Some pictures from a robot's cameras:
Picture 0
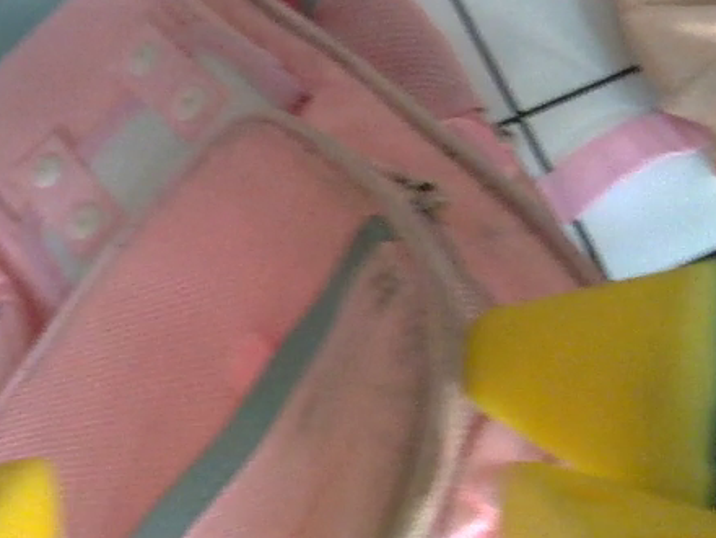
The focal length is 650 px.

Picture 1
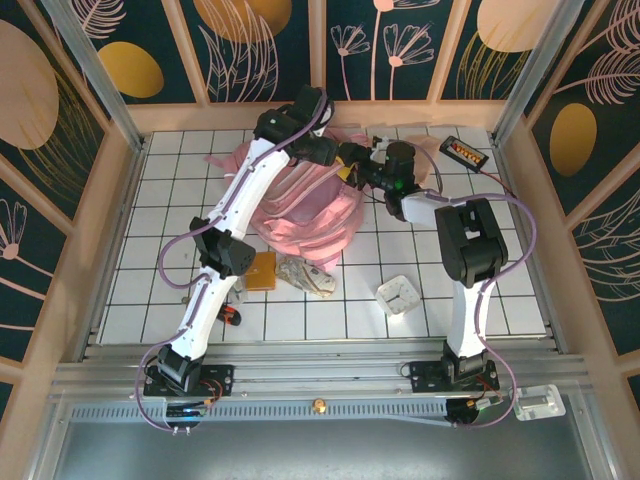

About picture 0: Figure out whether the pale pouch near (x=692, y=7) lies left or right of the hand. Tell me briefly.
Right!
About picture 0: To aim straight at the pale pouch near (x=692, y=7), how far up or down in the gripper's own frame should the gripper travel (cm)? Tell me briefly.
Should be 4.3 cm up.
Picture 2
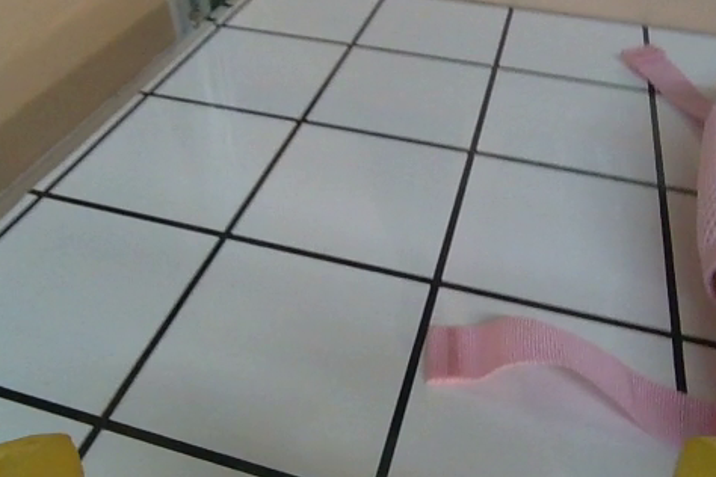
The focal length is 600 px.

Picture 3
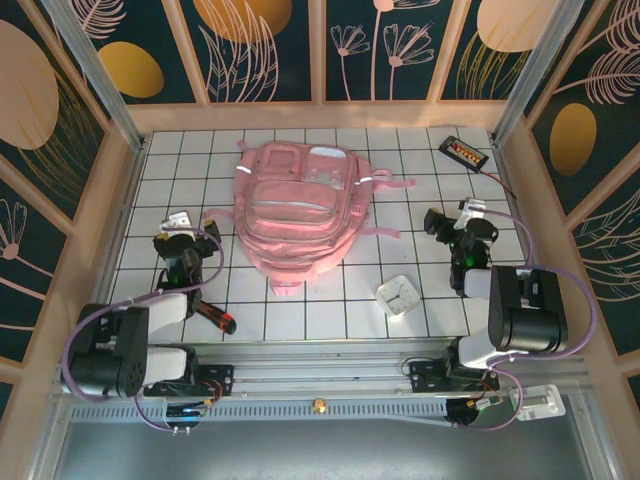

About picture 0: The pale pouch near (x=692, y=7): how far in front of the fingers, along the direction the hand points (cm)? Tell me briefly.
Roughly 25.6 cm ahead of the tips.
